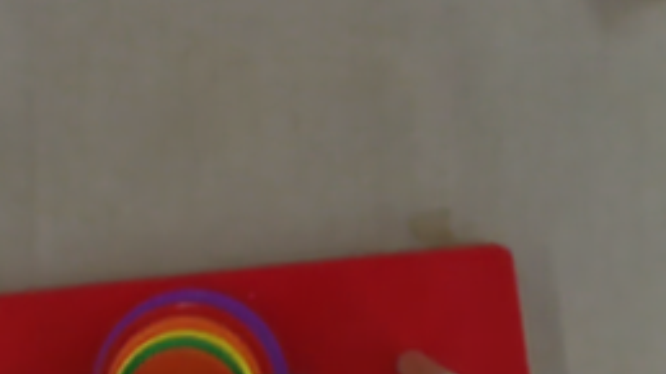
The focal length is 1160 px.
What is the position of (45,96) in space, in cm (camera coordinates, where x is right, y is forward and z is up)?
(-8.3, 33.1, 2.6)

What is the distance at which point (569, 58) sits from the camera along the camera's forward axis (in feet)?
1.125

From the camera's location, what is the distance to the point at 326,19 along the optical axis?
33.8cm

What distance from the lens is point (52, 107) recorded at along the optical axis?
1.087 ft

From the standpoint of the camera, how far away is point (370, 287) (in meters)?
0.324

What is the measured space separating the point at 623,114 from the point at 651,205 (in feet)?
0.087

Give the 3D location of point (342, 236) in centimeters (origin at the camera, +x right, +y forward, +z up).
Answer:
(0.2, 33.6, -1.4)

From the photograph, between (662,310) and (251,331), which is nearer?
(251,331)

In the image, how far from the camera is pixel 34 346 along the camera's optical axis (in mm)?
315

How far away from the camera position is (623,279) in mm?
342

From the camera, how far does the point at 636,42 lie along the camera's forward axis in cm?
34.4

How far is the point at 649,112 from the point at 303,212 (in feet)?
0.334

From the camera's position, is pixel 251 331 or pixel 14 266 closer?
pixel 251 331

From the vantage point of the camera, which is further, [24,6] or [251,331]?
[24,6]

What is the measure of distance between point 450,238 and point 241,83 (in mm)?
74

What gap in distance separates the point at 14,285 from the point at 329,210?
0.093 m

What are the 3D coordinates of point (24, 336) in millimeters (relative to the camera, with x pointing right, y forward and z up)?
(-84, 315, -41)

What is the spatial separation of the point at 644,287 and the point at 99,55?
6.58 inches

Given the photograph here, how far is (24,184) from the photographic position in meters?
0.330

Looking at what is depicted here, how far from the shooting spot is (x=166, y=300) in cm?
31.0

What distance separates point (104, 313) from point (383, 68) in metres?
0.106
